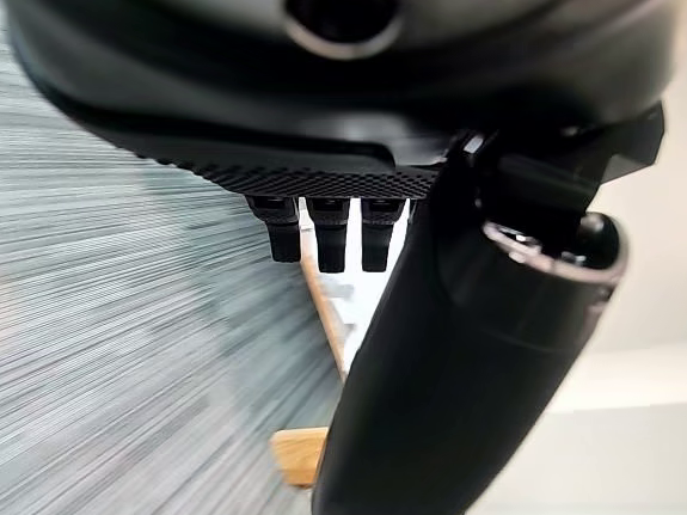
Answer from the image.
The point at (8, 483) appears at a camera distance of 51.4 cm.
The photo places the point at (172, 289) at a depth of 81.4 cm.
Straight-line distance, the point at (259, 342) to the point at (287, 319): 13.5 cm.
